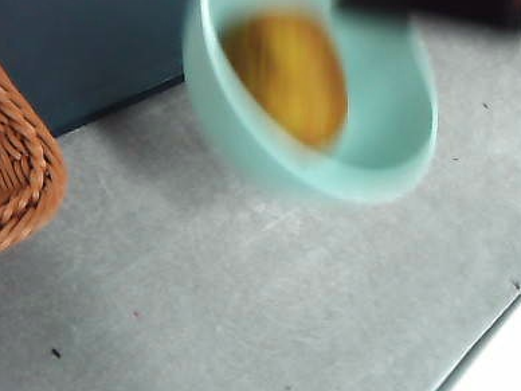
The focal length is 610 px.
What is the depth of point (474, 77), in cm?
52.0
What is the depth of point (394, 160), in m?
0.32
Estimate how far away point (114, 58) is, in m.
0.36
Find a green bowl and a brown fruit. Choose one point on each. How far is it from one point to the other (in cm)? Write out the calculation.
Green bowl: at (382, 153), depth ≈ 33.2 cm
Brown fruit: at (282, 55), depth ≈ 30.8 cm
Gap across the image ≈ 6.9 cm
Depth gap = 33.2 - 30.8 = 2.4 cm
Straight-line distance = √(gap across the image² + depth gap²) = √(6.9² + 2.4²) = 7.3 cm
